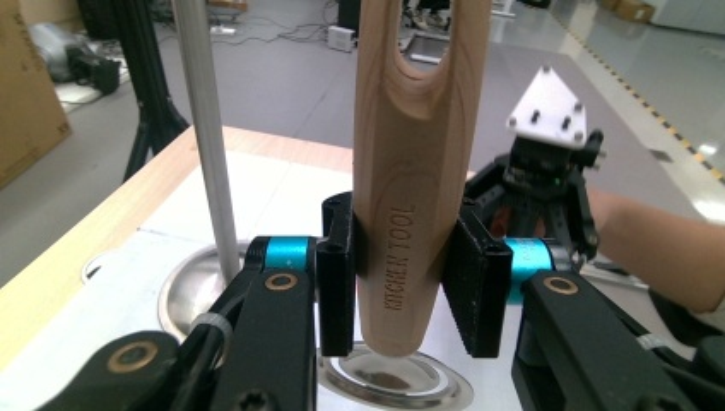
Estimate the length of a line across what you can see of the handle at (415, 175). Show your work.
Physical size: about 2.4 cm
Opposite edges: (355, 171), (464, 180)
Apparent size = sqrt((464 - 355)^2 + (180 - 171)^2) = 109 px
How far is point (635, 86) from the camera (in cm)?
295.8
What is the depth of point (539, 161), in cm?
27.4
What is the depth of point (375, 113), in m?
0.074
